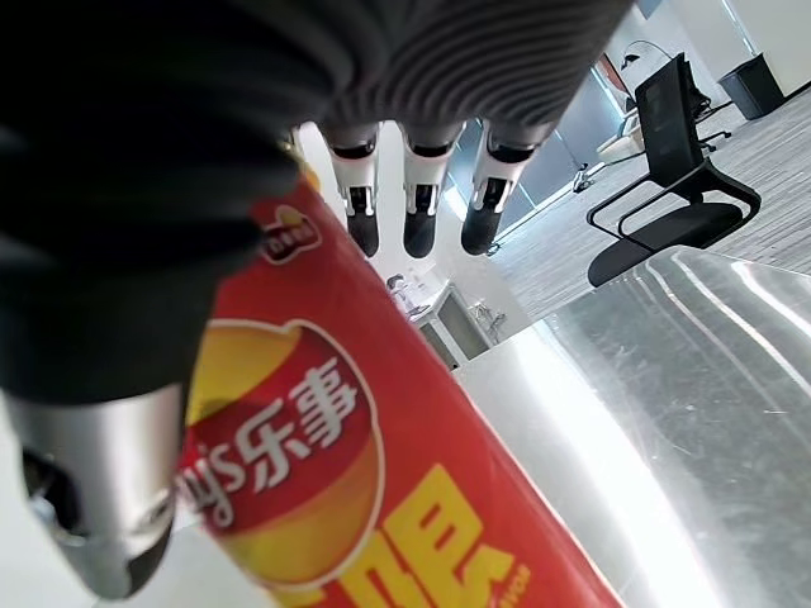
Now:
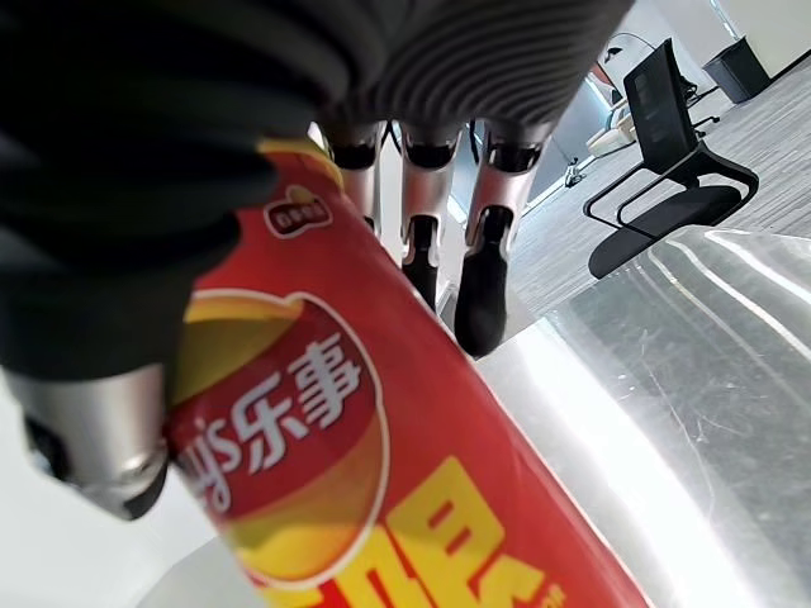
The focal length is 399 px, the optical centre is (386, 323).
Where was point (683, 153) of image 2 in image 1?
[688, 169]
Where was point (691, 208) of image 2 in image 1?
[692, 223]
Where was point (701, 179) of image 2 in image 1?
[705, 195]
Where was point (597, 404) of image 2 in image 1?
[568, 416]
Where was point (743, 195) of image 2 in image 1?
[744, 214]
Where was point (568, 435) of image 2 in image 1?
[538, 443]
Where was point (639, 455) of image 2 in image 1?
[599, 467]
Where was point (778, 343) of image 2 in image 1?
[739, 371]
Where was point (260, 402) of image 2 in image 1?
moved
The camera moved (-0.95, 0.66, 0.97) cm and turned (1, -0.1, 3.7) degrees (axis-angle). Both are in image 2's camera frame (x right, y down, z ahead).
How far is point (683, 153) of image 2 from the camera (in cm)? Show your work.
In image 1: (688, 169)
Lens distortion: small
With the camera's turn undone = (688, 169) rotated by (-1, 0.1, -3.7) degrees = (677, 158)
Disparity in x = 677 - 683 = -6 px, too small to triangulate
Depth ≈ 113.8 cm
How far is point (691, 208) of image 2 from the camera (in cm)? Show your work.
In image 1: (692, 223)
Lens distortion: small
With the camera's turn undone = (692, 223) rotated by (-1, 0.1, -3.7) degrees = (685, 211)
Disparity in x = 685 - 691 = -6 px, too small to triangulate
Depth ≈ 116.8 cm
